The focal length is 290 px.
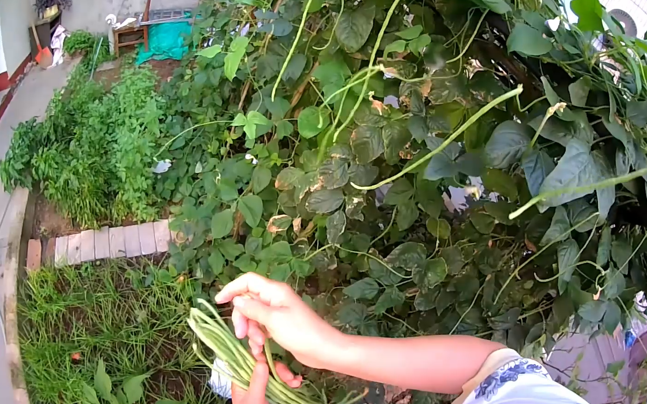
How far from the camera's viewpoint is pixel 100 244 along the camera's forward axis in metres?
1.213

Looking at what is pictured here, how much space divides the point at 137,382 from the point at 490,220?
37.07 inches

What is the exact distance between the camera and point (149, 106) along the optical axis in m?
1.228

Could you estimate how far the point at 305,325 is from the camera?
26.2 cm

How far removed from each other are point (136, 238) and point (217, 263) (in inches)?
23.91

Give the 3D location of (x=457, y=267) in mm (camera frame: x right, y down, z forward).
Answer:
(312, 150, 595)

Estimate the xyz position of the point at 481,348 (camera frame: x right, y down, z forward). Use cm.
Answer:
(18.8, 17.1, 26.6)

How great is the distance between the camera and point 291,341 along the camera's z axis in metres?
0.263

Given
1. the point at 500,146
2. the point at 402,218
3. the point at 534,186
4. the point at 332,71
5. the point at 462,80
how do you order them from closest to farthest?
the point at 534,186
the point at 500,146
the point at 462,80
the point at 332,71
the point at 402,218

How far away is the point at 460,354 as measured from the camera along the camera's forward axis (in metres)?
0.263

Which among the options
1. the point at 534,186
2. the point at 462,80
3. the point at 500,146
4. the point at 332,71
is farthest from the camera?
the point at 332,71

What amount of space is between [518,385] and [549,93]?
0.327 metres

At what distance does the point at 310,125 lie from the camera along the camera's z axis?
0.691m

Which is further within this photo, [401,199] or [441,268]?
[401,199]

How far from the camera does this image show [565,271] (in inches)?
11.81

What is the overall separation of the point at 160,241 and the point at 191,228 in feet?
1.121

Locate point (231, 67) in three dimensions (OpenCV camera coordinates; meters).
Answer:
(-0.204, -0.303, 0.564)

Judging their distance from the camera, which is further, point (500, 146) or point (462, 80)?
point (462, 80)

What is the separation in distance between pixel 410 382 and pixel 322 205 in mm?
502

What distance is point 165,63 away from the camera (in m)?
2.333

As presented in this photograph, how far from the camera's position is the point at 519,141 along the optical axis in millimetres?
302

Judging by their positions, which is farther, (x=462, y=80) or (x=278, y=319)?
(x=462, y=80)

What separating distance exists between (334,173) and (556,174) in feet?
1.587
